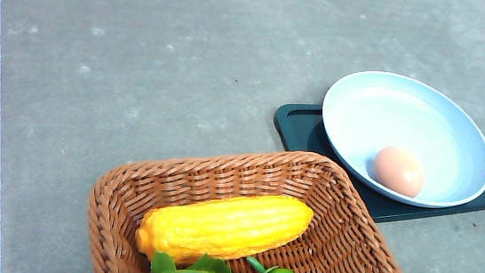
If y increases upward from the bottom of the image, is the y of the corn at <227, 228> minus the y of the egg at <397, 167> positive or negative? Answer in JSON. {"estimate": "negative"}
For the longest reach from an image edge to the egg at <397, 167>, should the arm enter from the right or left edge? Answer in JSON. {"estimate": "left"}
